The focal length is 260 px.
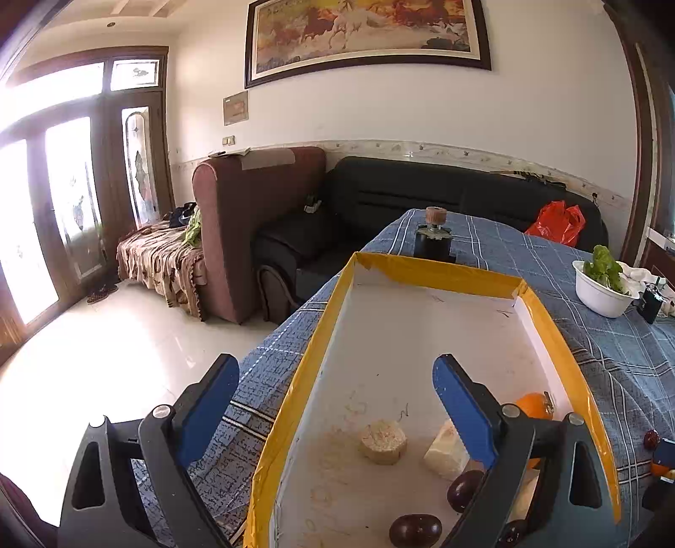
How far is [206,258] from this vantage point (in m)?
1.218

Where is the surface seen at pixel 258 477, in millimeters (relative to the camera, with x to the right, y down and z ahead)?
(-38, 95, 96)

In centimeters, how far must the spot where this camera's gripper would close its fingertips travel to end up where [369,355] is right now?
10.1

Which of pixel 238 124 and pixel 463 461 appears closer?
pixel 463 461

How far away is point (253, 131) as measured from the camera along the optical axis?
1.856 m

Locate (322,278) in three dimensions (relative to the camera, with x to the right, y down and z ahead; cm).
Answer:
(-6.0, -2.5, 116.2)

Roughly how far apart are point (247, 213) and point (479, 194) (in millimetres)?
1247

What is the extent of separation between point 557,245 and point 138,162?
3.262 meters

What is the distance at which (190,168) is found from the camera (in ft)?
7.462

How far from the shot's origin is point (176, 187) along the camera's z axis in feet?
8.063

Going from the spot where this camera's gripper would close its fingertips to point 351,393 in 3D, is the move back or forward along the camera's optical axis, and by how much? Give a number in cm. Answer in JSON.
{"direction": "forward", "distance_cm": 5.8}

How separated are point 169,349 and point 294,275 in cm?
84.5

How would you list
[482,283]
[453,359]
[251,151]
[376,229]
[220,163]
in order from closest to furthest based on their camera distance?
[453,359]
[482,283]
[220,163]
[251,151]
[376,229]

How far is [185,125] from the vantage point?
206.4cm

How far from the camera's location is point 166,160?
7.419ft

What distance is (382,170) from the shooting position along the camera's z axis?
1.453m

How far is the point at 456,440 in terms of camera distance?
123 millimetres

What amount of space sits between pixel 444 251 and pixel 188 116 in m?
2.941

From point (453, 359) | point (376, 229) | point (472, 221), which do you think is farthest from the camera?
point (376, 229)

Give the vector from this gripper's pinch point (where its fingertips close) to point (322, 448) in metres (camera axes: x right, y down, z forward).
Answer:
(-0.009, 0.074, 0.017)

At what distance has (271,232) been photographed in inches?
48.41

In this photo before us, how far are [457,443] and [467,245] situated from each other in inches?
16.18

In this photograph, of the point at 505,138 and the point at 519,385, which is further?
the point at 505,138

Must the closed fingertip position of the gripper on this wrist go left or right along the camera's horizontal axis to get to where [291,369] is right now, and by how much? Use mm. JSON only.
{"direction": "left", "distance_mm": 37}

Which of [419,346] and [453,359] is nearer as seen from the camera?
[453,359]

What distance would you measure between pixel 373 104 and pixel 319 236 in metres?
1.014

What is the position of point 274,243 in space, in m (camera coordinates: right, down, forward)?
(-0.299, -0.196, 1.210)
